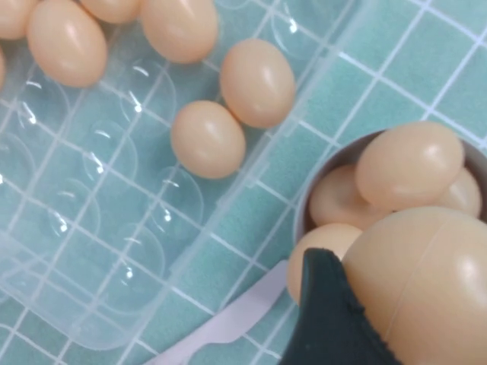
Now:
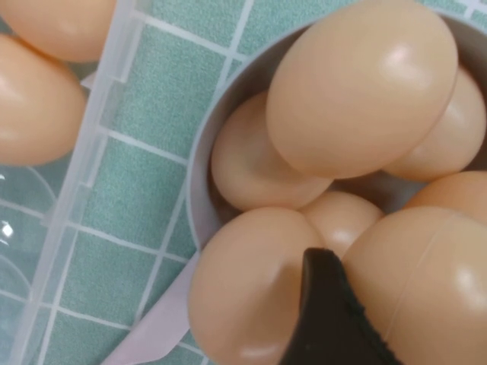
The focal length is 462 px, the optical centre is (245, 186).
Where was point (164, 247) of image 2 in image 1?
[256, 257]
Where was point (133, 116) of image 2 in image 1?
[263, 167]
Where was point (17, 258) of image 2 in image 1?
[159, 243]
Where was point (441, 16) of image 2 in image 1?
[461, 139]
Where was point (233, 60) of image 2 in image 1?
[333, 145]
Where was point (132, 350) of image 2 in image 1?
[211, 332]
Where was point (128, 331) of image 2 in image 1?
[212, 315]
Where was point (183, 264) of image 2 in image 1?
[265, 272]
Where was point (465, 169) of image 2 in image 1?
hidden
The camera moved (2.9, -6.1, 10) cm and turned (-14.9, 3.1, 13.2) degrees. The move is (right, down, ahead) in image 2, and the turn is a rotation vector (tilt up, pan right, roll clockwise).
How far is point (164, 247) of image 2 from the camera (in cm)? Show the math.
In image 1: (256, 257)
Lens distortion: small
With the camera's turn undone = (256, 257) rotated by (14.9, -3.1, -13.2) degrees = (233, 136)
Disparity in y = 136 - 247 = -111 px
Pixels from centre = 136 - 186 = -50 px
Depth = (focal length * move down - pixels from centre * move ahead) / disparity = (462 * (-6.1) - (-50) * 10) / (-111) = (-2818.2 - (-500)) / (-111) = -2318.2 / (-111) = 20.9 cm
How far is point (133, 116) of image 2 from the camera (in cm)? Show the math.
In image 1: (263, 167)
Lens distortion: small
With the camera's turn undone = (263, 167) rotated by (14.9, -3.1, -13.2) degrees = (219, 43)
Disparity in x = 219 - 133 = 86 px
Pixels from centre = 219 - 245 = -26 px
Depth = (focal length * move right - pixels from centre * move ahead) / disparity = (462 * 2.9 - (-26) * 10) / 86 = (1339.8 - (-260)) / 86 = 1599.8 / 86 = 18.6 cm
